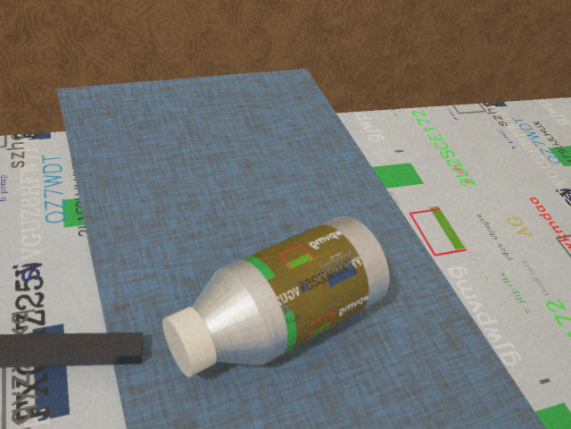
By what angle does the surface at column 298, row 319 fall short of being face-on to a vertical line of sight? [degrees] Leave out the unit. 56
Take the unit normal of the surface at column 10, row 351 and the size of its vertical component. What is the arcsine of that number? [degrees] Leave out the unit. 90
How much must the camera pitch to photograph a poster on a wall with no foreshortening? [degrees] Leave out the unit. 47
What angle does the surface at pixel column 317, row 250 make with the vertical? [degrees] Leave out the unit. 85
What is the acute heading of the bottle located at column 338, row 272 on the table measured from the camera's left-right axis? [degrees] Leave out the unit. 34
